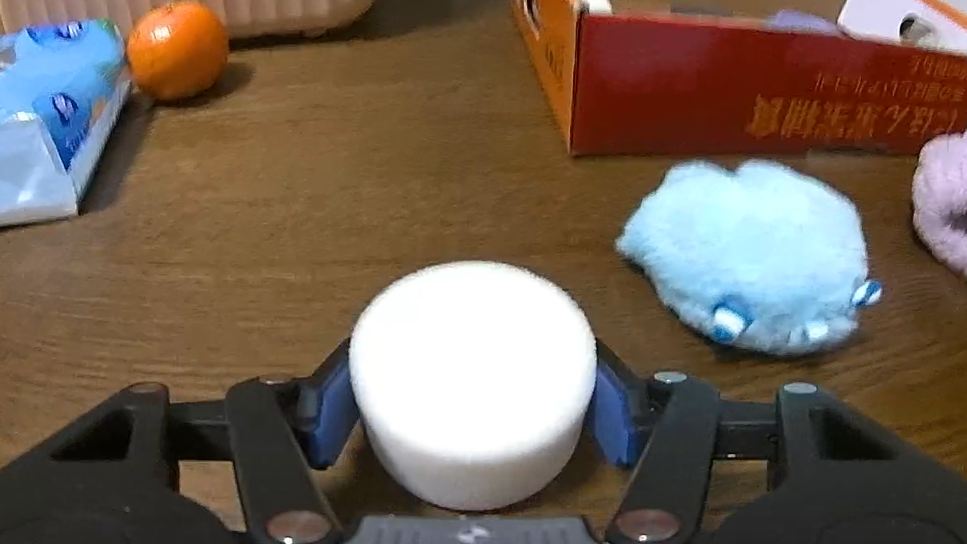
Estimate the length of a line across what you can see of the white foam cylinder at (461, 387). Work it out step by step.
Physical span ≈ 5.1 cm
Endpoints: (354, 396), (594, 376)
Span in the image = √((594 − 354)² + (396 − 376)²) = 241 px
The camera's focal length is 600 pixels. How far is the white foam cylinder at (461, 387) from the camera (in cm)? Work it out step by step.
Depth = focal length × physical span / span in the image = 600 × 5.1 / 241 = 12.7 cm
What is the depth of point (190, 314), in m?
0.189
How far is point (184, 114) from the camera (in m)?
0.307
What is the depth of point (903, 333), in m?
0.179
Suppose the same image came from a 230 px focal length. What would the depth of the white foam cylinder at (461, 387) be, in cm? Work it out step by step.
Depth = focal length × physical span / span in the image = 230 × 5.1 / 241 = 4.9 cm
